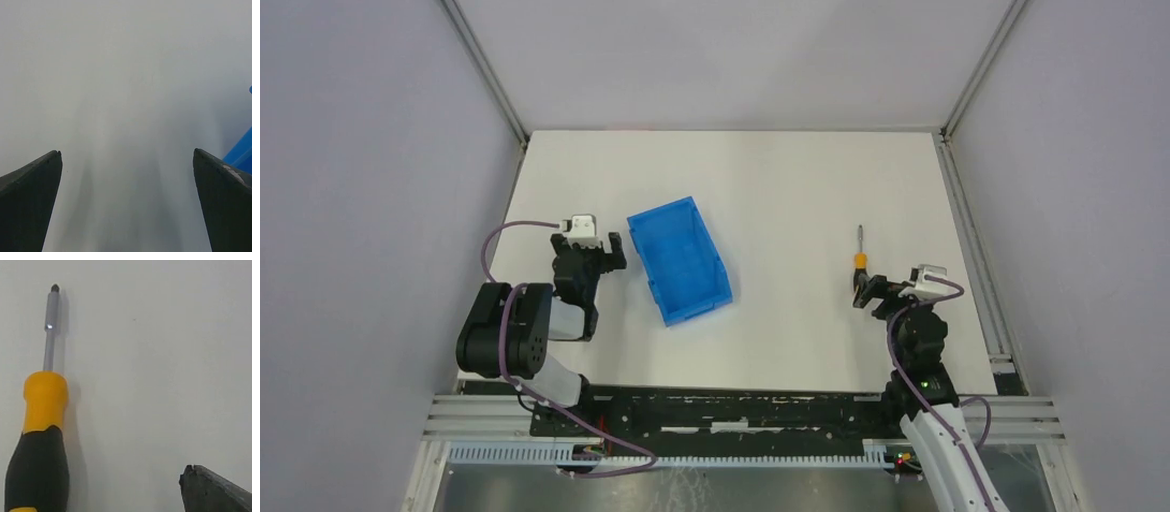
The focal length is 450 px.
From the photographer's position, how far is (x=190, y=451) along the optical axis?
251 mm

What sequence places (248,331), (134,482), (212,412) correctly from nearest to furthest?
(134,482)
(212,412)
(248,331)

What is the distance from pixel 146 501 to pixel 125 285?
16.1cm

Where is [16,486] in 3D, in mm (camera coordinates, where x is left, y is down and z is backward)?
(53, 49, -210)

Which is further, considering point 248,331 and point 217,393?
point 248,331

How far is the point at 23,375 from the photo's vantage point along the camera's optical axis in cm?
28.9

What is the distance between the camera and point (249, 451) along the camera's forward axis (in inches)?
9.81

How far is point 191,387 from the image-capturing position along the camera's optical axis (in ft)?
0.900

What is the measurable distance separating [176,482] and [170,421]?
0.121 ft

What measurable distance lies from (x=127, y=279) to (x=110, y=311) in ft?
0.107

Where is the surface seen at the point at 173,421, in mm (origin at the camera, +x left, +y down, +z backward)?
(-26, 21, -262)

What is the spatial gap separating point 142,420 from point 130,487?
4.2 centimetres

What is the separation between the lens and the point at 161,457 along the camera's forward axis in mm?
250

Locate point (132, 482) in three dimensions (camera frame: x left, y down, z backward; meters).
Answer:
(-0.003, 0.052, -0.242)

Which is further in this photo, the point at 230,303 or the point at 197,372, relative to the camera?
the point at 230,303

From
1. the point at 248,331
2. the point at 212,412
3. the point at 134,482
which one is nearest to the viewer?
the point at 134,482

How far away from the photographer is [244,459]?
0.246 meters

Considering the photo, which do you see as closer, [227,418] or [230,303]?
[227,418]

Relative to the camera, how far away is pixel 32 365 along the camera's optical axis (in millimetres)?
293

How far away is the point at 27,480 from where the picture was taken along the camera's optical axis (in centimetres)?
21.1

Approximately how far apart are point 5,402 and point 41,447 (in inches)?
2.55

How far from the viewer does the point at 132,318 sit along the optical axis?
0.310m

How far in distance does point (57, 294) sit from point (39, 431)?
126 mm
